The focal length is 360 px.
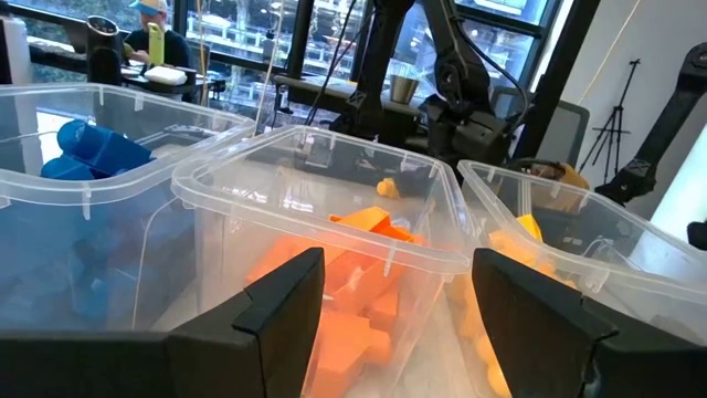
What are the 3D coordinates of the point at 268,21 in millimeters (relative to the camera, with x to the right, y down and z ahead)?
(-806, -1663, 3263)

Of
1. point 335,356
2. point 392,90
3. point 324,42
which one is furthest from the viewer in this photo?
point 324,42

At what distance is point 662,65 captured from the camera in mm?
3021

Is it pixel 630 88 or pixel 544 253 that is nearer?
pixel 544 253

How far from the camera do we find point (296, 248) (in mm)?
208

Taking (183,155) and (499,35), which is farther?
(499,35)

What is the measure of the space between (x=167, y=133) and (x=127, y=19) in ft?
11.259

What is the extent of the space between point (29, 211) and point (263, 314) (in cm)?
18.6

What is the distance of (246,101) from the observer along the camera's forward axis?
10.899 ft

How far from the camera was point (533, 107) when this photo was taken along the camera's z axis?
71.5 centimetres

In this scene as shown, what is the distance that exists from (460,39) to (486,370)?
0.452m

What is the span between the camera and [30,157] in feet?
1.065

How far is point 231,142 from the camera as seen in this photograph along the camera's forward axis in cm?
31.0

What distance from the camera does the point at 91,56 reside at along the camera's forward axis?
1564 mm

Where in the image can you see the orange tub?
(330, 221)

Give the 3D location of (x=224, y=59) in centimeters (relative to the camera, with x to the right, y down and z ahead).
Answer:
(-123.7, -134.7, 333.5)

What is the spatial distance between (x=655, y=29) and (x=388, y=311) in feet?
12.928

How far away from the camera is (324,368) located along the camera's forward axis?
0.248 metres
